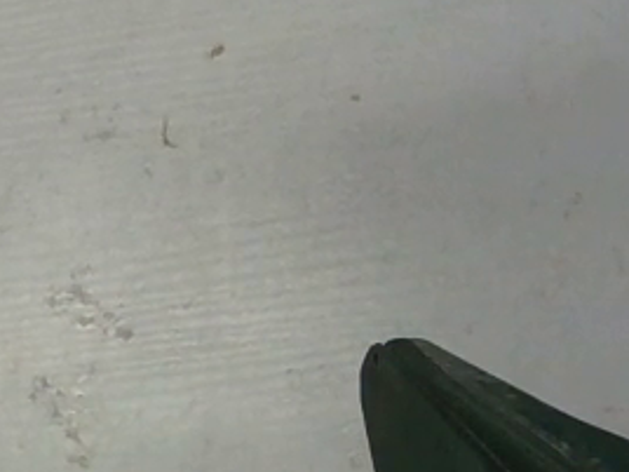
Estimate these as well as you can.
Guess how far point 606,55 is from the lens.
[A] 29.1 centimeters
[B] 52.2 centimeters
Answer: A
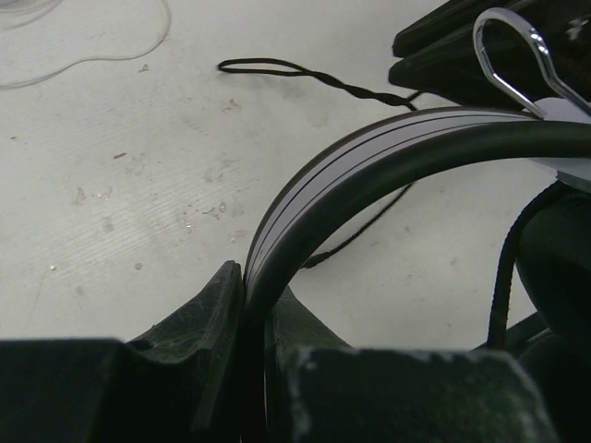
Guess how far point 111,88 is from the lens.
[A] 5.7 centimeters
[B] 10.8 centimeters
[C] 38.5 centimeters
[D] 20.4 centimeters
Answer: C
